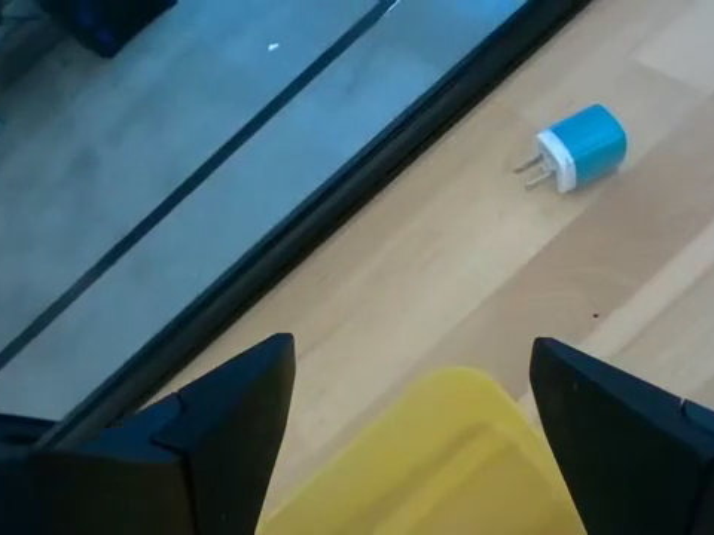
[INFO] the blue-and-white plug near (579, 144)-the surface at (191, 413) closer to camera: The surface at (191, 413).
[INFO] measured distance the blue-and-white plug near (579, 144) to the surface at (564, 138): 8 millimeters.
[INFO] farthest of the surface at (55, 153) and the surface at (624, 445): The surface at (55, 153).
